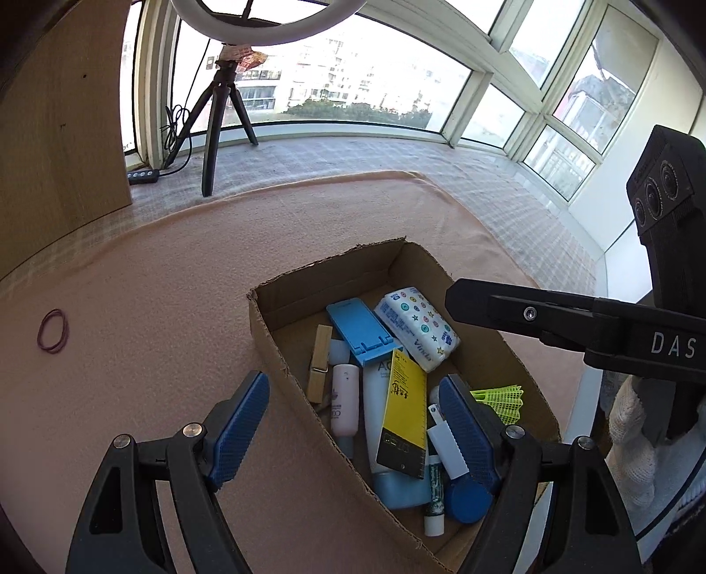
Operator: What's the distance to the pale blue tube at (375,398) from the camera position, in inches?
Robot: 7.6 in
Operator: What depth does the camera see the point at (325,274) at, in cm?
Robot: 22.1 cm
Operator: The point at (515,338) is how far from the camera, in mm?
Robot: 320 mm
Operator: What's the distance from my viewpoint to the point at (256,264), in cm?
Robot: 26.7 cm
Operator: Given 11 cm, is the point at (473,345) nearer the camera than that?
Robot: Nope
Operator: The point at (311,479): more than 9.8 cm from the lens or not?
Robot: Yep
